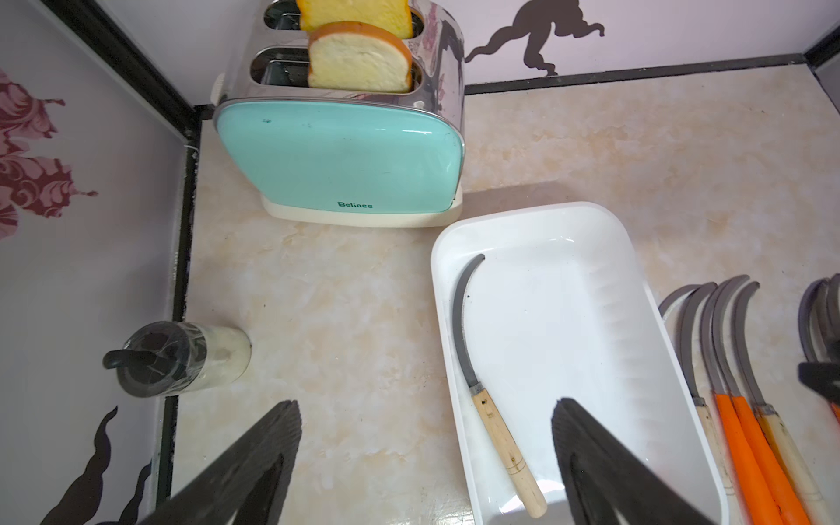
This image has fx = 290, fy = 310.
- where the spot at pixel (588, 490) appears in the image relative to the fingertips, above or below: below
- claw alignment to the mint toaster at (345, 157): left 7.3 centimetres / up 3.6 centimetres
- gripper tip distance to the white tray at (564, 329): 35.3 centimetres
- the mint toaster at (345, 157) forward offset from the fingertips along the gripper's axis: 22.6 centimetres
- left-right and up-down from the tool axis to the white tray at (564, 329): right 18.8 centimetres / down 17.5 centimetres
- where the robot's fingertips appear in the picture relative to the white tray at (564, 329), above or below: below
